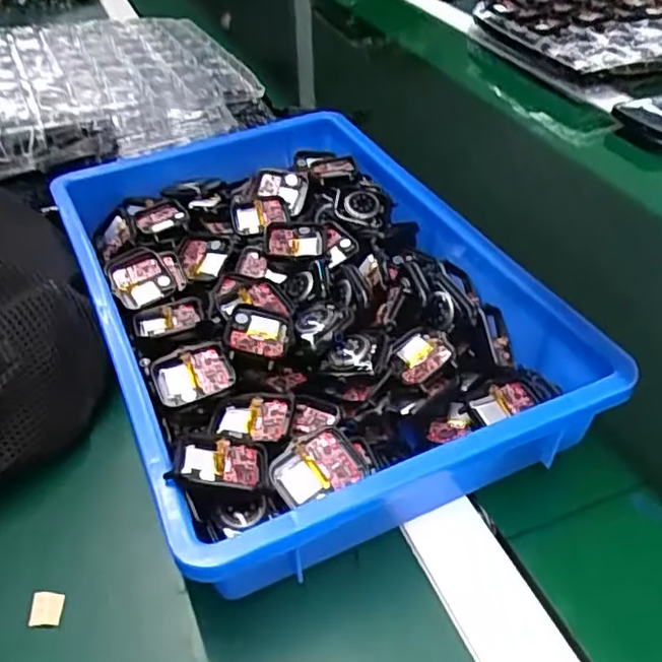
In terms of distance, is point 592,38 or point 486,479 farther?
point 592,38

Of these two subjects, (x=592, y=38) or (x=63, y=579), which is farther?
(x=592, y=38)

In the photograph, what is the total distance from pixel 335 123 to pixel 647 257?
46.6 cm

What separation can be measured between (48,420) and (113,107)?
276 millimetres

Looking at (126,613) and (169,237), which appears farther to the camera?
(169,237)

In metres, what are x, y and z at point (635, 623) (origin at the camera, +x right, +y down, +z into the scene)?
(0.148, 0.142, 0.322)

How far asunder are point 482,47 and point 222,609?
0.903 m

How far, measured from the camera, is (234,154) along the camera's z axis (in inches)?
22.52

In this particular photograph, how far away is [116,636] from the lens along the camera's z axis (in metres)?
0.317

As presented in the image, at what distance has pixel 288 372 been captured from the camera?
396 millimetres

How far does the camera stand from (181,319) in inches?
16.56

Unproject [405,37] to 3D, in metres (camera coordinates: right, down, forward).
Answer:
(0.139, -0.549, 1.236)

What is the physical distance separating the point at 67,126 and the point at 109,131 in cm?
3.6

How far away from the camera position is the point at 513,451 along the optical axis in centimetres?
34.2

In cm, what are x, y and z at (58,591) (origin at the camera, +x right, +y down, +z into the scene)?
(-13.7, 13.1, 33.2)

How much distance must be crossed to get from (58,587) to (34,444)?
3.33 inches

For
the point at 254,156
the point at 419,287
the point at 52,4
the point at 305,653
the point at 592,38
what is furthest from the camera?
the point at 52,4

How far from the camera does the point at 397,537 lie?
1.143 feet

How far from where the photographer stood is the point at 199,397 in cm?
36.4

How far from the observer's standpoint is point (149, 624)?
0.320m

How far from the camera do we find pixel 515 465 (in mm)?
368

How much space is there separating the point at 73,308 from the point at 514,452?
0.895 feet

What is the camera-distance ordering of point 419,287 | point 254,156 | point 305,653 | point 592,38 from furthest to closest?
point 592,38, point 254,156, point 419,287, point 305,653
